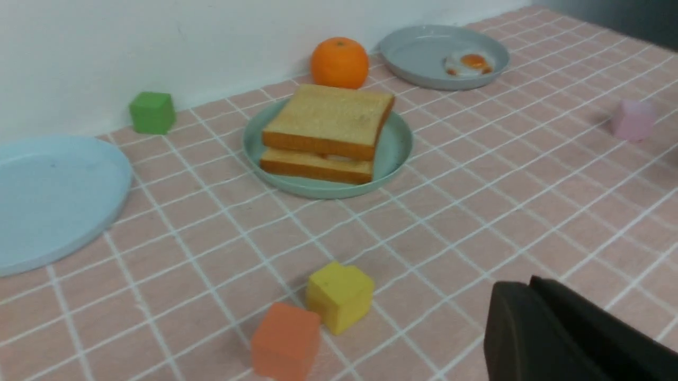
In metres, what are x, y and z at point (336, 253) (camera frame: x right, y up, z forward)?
(-0.006, -0.051, 0.423)

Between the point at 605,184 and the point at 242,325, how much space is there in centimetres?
39.8

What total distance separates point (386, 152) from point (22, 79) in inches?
14.99

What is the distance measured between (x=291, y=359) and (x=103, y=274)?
19.0 cm

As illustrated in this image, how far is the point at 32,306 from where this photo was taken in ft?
1.213

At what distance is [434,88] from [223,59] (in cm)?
28.0

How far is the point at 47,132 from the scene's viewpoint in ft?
1.707

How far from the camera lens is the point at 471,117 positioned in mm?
609

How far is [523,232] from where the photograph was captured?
451mm

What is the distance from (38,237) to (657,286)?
533 millimetres

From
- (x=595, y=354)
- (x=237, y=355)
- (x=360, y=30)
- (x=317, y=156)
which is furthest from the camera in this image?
(x=360, y=30)

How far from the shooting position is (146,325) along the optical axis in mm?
361

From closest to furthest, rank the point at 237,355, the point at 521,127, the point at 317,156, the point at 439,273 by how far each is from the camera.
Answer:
the point at 237,355, the point at 439,273, the point at 317,156, the point at 521,127

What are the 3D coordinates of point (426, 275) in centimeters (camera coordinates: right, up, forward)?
(7.1, -6.8, 40.7)

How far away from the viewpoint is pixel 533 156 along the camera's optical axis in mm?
545

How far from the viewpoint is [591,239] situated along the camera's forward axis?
447 mm

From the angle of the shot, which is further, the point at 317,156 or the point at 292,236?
the point at 317,156

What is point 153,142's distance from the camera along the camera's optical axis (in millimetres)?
545

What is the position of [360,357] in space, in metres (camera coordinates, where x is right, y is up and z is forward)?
(0.013, -0.117, 0.346)

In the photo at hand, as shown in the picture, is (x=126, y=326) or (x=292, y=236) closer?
(x=126, y=326)

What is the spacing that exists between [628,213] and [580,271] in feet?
0.353

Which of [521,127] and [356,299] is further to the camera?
[521,127]

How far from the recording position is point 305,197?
47.8 cm
